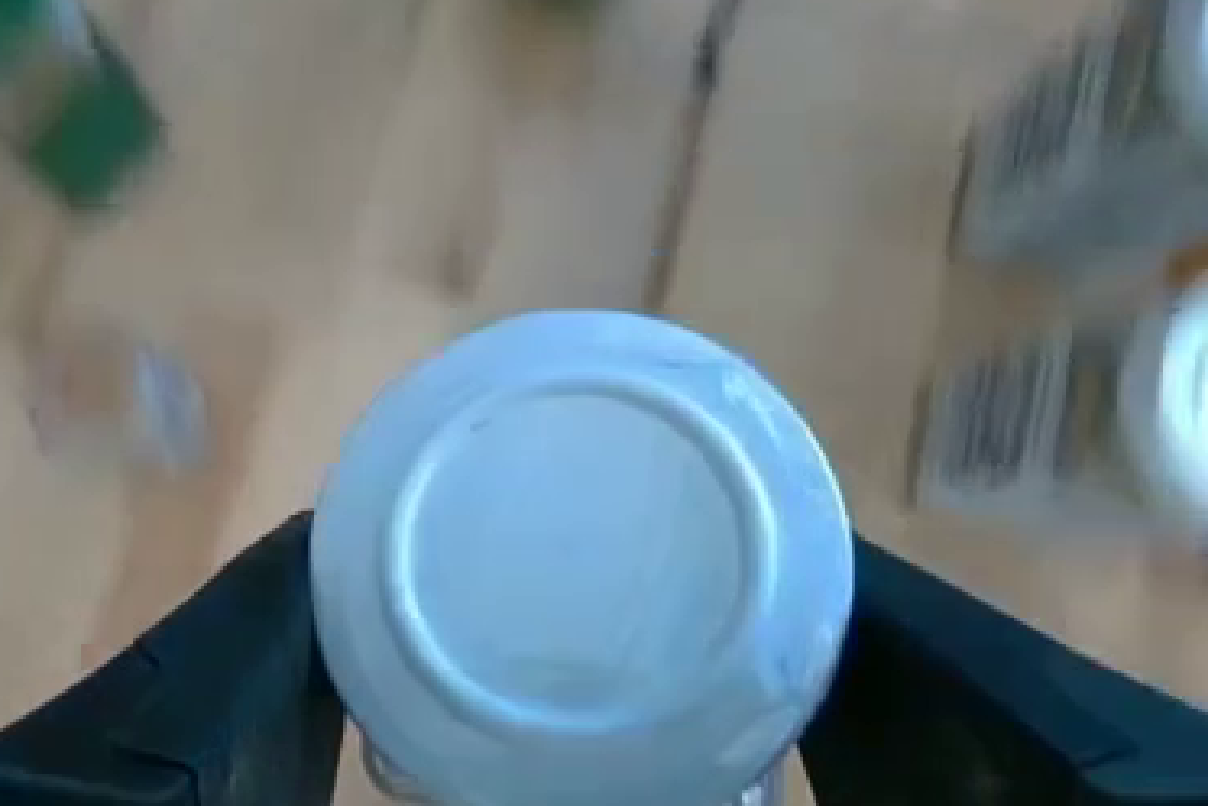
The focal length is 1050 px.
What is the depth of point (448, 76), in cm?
35.2
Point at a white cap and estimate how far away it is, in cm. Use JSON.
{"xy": [584, 538], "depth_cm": 8.4}
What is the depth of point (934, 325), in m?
0.29
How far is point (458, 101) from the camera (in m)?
0.35
